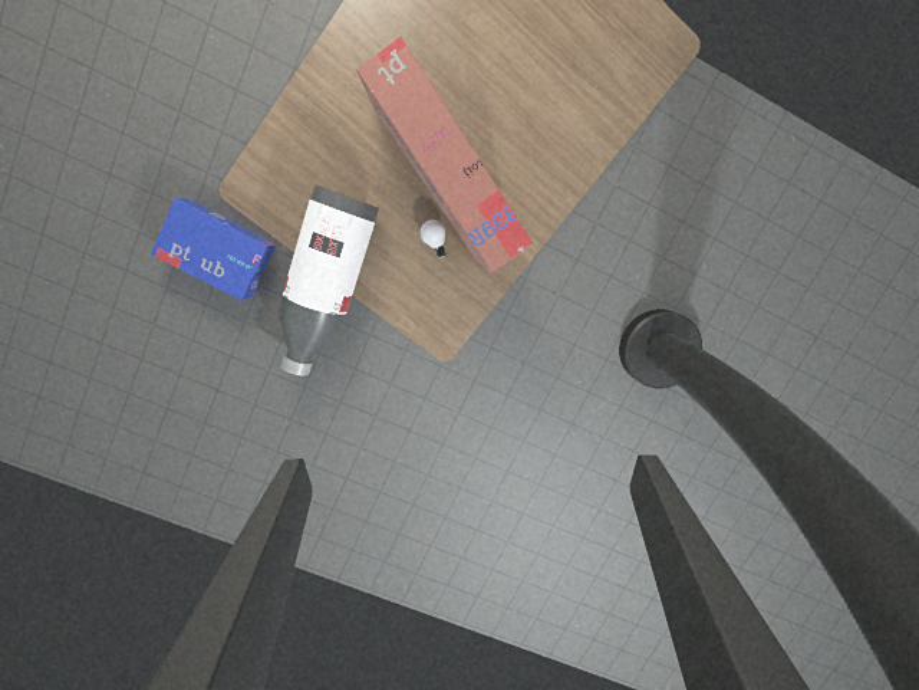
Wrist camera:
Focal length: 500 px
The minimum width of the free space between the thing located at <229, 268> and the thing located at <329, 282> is 3 cm.
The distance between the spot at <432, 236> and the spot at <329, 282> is 12 cm.
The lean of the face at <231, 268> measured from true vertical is 90°.
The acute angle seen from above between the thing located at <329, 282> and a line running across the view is 70°.
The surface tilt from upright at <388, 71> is 90°.
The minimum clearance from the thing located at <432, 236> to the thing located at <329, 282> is 5 cm.
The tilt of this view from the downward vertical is 13°.
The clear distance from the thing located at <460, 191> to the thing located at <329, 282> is 5 cm.
